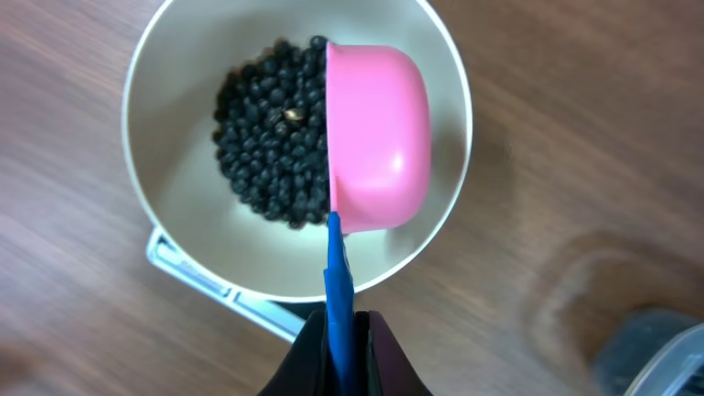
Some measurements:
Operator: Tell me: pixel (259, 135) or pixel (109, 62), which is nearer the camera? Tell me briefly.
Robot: Looks like pixel (259, 135).
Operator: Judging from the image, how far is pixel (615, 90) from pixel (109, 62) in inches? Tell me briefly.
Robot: Straight line: 14.9 inches.
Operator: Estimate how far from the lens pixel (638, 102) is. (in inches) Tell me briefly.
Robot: Roughly 9.8 inches from the viewpoint.
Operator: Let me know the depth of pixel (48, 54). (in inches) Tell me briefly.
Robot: The depth is 11.0 inches.
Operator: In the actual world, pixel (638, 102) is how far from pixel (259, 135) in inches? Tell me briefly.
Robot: Just about 10.3 inches.
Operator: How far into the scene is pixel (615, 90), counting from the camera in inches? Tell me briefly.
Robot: It's roughly 9.8 inches from the lens.
